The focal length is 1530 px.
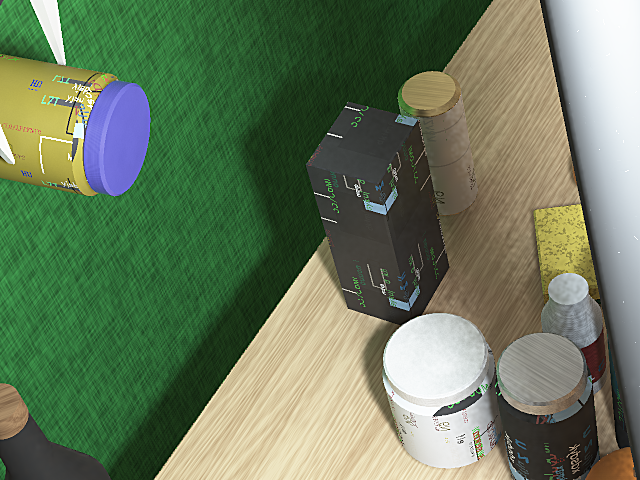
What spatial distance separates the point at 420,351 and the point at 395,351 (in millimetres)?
19

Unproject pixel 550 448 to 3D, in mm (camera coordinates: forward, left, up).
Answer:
(1084, -163, -148)

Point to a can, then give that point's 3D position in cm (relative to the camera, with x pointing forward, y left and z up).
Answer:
(443, 137), at (127.9, -10.3, 8.6)

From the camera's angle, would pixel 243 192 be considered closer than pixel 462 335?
No

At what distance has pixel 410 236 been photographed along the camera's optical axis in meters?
1.227

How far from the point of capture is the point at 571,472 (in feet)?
3.651

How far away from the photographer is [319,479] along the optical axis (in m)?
1.210

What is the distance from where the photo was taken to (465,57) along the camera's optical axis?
1.484 meters

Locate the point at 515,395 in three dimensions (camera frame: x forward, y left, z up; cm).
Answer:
(105.6, -13.5, -10.7)

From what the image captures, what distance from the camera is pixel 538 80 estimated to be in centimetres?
144.5

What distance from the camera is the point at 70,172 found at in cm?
99.2

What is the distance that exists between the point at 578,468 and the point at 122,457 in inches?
25.91

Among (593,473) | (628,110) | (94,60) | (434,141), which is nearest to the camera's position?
(628,110)

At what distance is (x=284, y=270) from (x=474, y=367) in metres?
0.709

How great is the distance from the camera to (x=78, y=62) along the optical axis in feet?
4.509

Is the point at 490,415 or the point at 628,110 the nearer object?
the point at 628,110

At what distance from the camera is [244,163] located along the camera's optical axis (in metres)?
1.669

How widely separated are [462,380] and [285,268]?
714mm
